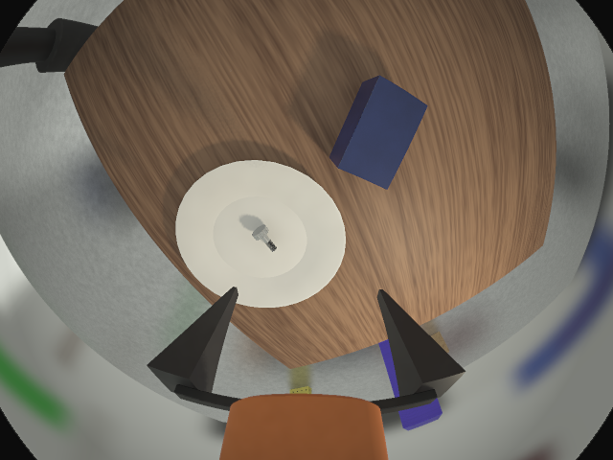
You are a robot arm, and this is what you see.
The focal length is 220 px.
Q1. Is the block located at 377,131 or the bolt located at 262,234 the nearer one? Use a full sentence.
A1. From the camera's viewpoint, the closer of the block located at 377,131 and the bolt located at 262,234 is the block.

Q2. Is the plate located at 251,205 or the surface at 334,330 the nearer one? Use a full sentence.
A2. From the camera's viewpoint, the closer of the plate located at 251,205 and the surface at 334,330 is the plate located at 251,205.

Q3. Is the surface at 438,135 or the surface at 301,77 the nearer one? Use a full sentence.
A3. From the camera's viewpoint, the closer of the surface at 438,135 and the surface at 301,77 is the surface at 301,77.

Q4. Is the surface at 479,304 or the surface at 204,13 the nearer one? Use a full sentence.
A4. From the camera's viewpoint, the closer of the surface at 479,304 and the surface at 204,13 is the surface at 204,13.

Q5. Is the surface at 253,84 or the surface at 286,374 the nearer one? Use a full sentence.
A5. From the camera's viewpoint, the closer of the surface at 253,84 and the surface at 286,374 is the surface at 253,84.

